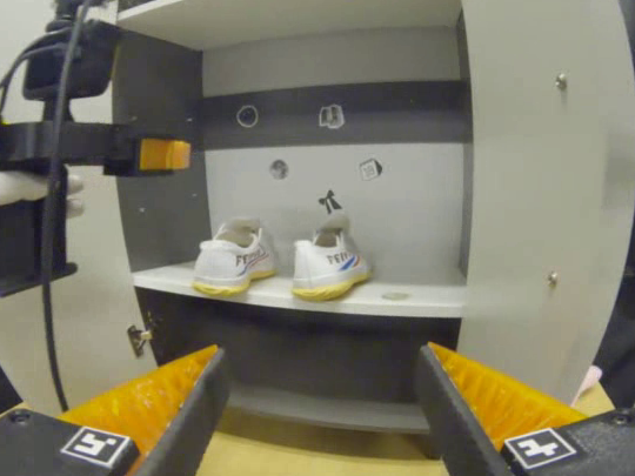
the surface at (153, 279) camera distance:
51.8 centimetres.
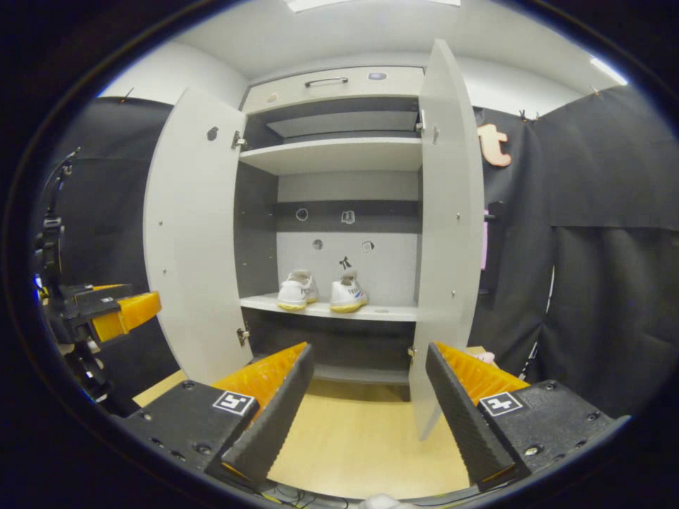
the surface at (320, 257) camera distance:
78.1 centimetres.
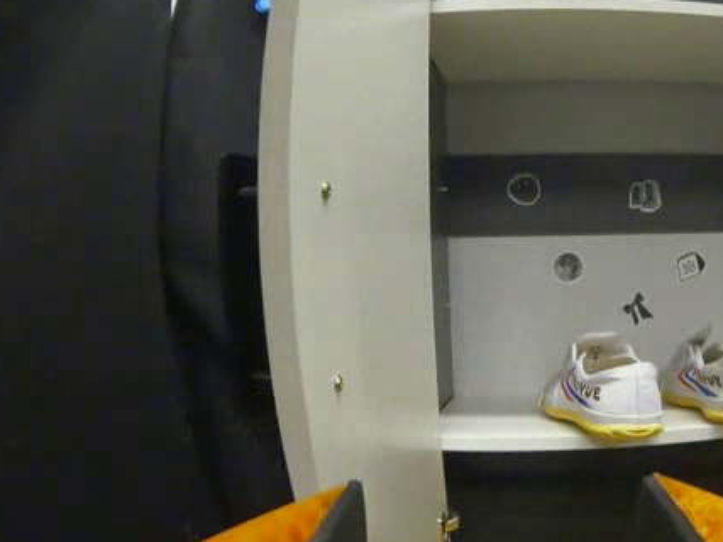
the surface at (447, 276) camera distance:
69.2 centimetres.
